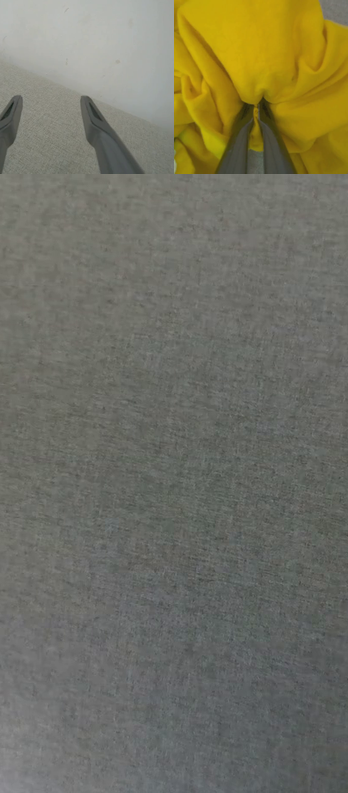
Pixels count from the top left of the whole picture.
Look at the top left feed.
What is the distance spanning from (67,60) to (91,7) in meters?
0.137

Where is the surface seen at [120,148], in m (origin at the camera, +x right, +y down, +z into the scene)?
(0.014, 0.027, 0.073)

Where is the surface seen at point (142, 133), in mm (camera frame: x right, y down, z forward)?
(81, 69, 255)

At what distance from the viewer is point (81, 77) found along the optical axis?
405 millimetres

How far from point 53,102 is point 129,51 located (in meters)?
0.195

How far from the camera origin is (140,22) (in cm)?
30.6

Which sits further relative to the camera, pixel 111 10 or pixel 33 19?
pixel 33 19

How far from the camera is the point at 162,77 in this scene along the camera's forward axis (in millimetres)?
345

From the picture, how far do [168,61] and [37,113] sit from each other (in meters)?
0.265

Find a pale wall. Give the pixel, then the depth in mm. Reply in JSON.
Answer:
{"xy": [102, 24], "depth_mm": 327}

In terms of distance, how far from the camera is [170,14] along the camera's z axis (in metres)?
0.287

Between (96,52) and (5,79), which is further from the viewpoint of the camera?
(96,52)

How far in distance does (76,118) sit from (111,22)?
209mm

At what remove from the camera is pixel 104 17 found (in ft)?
1.044

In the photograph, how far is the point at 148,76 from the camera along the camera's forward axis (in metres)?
0.352

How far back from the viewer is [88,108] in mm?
96

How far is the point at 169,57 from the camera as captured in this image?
1.056ft

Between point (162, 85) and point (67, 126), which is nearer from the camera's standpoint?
point (67, 126)
